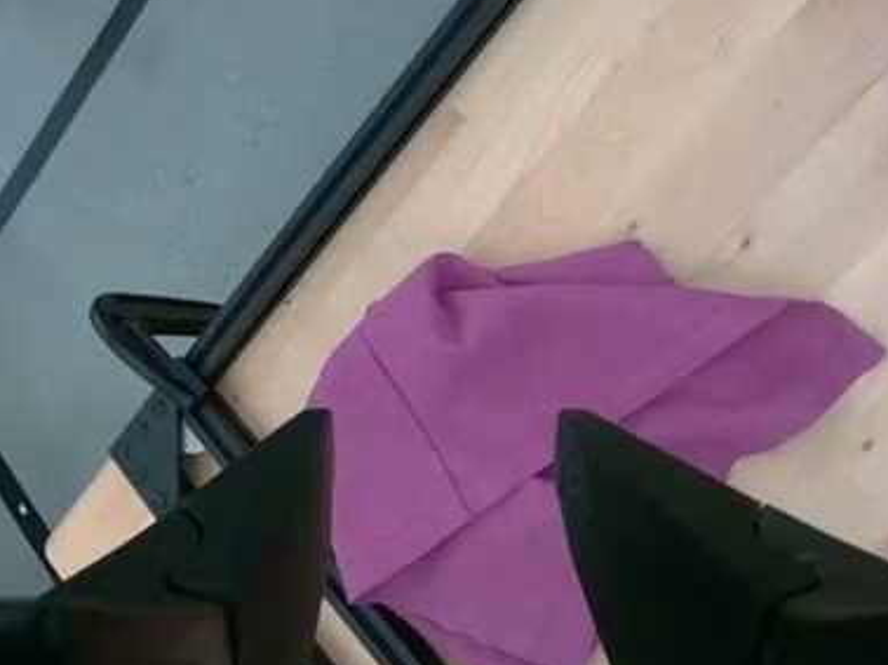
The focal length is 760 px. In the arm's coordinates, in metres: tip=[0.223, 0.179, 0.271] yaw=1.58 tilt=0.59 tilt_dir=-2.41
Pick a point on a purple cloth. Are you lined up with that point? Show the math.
Purple cloth: at (485, 348)
Where the gripper would land: (634, 402)
Offset right in the picture ≈ -0.066 m
Offset up in the picture ≈ 0.026 m
Picture right, in the arm's axes = (cos(yaw), sin(yaw)) = (cos(1.58), sin(1.58)) = (-0.009, 1.000)
Picture up, in the arm's axes = (-sin(yaw), cos(yaw)) = (-1.000, -0.009)
Move = offset right · picture right + offset up · picture up = -0.066 · (-0.009, 1.000) + 0.026 · (-1.000, -0.009) = (-0.025, -0.066) m
Goal = tip + move = (0.223, 0.179) + (-0.025, -0.066) = (0.198, 0.113) m
Length of the move = √((-0.025)² + (-0.066)²) = 0.071 m
Lined up (within 0.02 m)? 0.071 ≥ 0.02, so no
